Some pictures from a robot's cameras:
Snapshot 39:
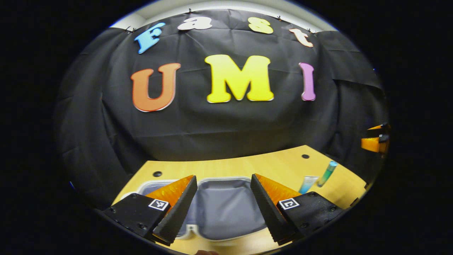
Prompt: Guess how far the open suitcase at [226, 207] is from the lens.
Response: about 10.5in

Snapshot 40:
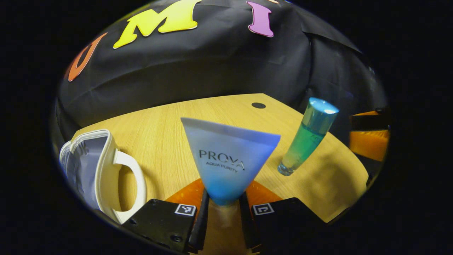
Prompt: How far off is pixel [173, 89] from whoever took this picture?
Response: about 14.1in

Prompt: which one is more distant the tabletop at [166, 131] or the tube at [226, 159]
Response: the tabletop

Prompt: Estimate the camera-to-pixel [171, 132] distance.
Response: about 9.4in

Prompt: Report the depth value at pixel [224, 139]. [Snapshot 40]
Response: about 2.6in

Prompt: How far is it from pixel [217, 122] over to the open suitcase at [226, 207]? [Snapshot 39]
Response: about 16.5in

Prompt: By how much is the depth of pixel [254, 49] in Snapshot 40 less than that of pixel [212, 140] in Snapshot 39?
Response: 8.1in

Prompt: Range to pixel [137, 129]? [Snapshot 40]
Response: about 9.4in

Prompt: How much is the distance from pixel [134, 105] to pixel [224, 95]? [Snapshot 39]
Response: about 20.4in

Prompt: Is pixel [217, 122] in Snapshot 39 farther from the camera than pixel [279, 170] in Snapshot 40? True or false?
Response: true

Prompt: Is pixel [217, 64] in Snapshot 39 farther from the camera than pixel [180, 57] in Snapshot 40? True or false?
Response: true

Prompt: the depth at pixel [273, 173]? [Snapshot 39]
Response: about 17.4in

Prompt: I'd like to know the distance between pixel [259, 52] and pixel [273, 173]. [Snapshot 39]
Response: about 28.5in

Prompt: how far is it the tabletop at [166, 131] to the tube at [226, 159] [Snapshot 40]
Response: about 8.8in

